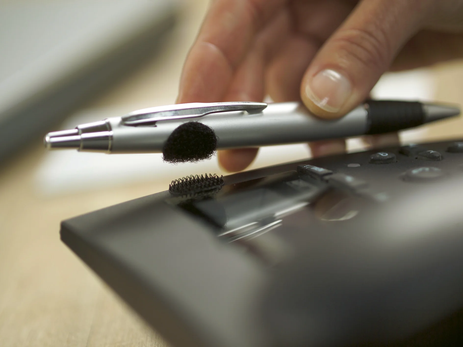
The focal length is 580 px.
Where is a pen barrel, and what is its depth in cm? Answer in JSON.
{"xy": [244, 128], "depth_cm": 18.9}
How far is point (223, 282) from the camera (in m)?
0.128
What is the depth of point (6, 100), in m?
0.321
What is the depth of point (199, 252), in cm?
13.7
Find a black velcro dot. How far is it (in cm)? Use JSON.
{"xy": [190, 143], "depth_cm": 17.1}
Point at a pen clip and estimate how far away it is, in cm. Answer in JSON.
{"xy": [188, 111], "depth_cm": 17.6}
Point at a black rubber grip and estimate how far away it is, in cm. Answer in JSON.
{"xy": [393, 115], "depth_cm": 22.1}
